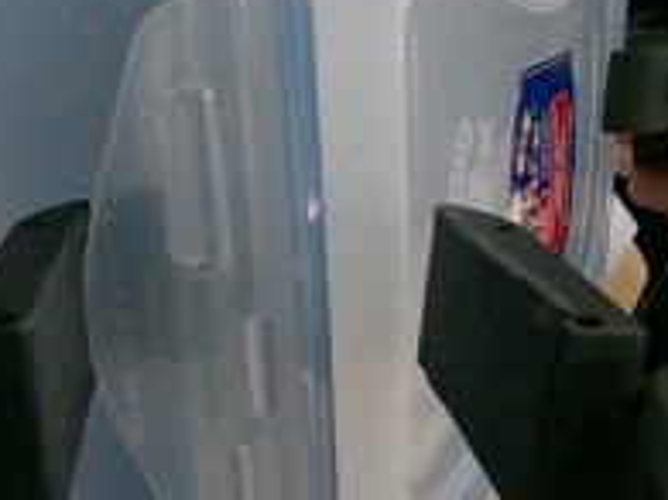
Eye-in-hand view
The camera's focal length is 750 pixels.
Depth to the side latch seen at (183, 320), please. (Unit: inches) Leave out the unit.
4.1

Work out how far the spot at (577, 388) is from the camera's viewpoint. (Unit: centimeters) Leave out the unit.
8.1

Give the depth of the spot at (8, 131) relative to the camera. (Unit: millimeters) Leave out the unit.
125

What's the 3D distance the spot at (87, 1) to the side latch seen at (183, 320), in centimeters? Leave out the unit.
4.8

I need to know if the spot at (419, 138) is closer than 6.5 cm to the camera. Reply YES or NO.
NO

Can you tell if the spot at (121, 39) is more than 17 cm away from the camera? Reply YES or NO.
NO

